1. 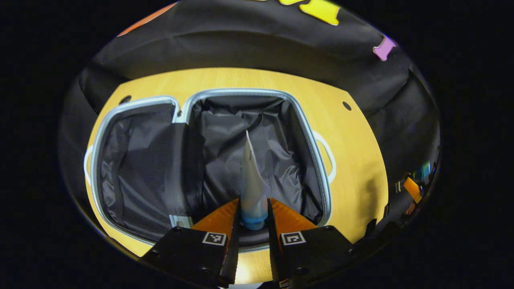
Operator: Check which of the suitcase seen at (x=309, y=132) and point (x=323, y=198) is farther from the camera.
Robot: the suitcase seen at (x=309, y=132)
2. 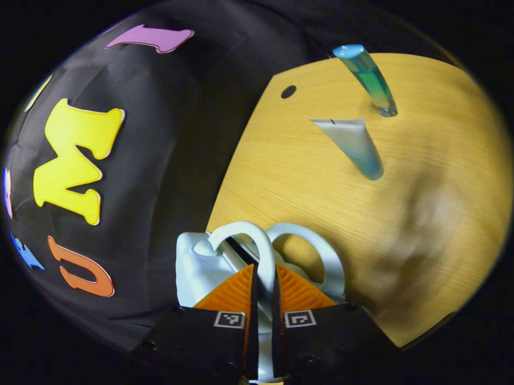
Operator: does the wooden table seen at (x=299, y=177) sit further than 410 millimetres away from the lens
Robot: no
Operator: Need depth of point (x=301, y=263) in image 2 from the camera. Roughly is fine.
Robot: 223 millimetres
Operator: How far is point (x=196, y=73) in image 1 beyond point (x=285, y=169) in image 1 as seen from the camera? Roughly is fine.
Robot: 73 millimetres
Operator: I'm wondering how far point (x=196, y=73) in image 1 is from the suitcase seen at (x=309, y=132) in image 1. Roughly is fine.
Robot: 389 millimetres
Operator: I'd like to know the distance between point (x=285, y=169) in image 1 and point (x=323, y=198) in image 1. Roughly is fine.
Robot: 99 millimetres
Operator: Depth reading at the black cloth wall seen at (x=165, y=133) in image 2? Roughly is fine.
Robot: 352 millimetres
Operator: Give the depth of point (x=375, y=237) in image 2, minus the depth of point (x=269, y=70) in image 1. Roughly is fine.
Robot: -226 millimetres
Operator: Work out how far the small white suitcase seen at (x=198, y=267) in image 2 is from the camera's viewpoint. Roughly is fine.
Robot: 138 millimetres
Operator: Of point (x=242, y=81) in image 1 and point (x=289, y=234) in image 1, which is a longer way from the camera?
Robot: point (x=242, y=81) in image 1
